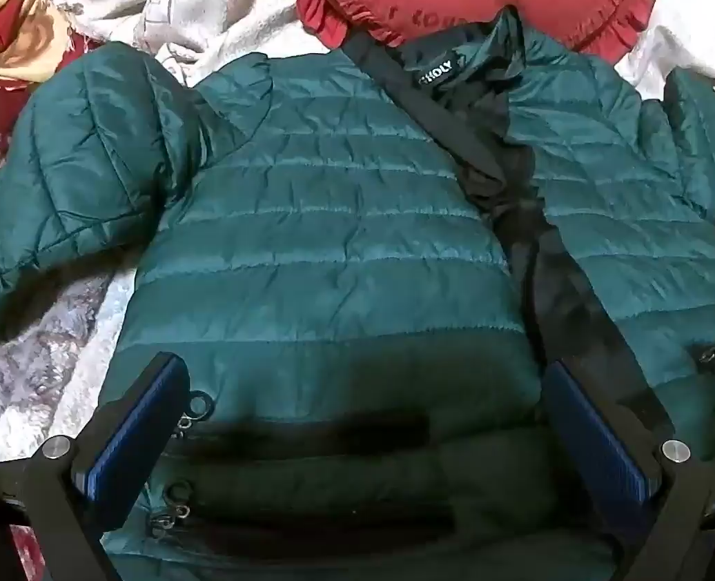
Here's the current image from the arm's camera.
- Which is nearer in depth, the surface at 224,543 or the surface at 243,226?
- the surface at 224,543
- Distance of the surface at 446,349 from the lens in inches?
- approximately 7 inches
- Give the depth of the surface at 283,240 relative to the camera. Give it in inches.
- approximately 9 inches
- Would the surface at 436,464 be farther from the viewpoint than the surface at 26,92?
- nope
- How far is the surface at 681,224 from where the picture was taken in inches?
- approximately 10 inches
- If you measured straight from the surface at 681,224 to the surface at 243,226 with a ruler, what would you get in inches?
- approximately 13 inches
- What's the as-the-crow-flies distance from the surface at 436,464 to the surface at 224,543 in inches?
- approximately 3 inches
